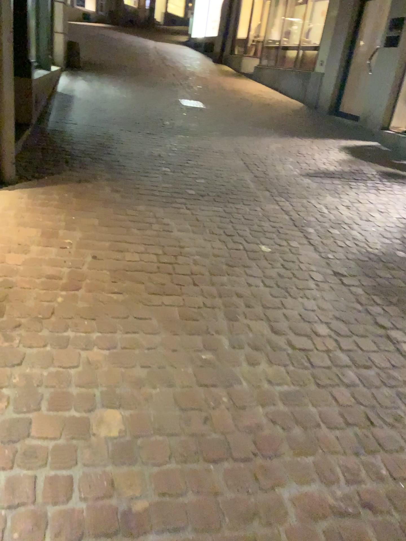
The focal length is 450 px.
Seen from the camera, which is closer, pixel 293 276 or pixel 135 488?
pixel 135 488

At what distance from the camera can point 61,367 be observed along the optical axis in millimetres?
1735

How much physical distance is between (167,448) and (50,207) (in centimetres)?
206

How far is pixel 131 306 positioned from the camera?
2178 millimetres

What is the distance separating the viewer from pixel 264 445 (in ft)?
5.15

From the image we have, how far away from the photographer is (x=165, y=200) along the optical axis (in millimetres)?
3502

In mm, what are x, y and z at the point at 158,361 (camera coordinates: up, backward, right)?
(-404, -1870, -182)

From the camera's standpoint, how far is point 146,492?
1342 mm

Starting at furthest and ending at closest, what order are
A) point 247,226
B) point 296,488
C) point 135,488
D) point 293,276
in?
point 247,226 → point 293,276 → point 296,488 → point 135,488

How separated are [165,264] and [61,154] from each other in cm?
209

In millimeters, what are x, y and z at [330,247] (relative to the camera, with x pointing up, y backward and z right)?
(124, -3211, 914)

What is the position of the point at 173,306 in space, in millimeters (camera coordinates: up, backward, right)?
(-210, -2246, -144)

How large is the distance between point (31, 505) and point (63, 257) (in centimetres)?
145

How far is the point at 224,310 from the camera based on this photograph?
2291 millimetres

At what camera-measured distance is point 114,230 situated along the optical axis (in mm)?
2889

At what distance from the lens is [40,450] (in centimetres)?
140

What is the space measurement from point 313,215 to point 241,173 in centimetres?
104

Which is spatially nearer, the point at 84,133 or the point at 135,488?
the point at 135,488

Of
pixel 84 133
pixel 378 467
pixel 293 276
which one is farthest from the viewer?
pixel 84 133

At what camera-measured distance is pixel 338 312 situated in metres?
2.44

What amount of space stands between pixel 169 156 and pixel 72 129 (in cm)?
122

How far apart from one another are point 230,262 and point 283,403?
116 cm
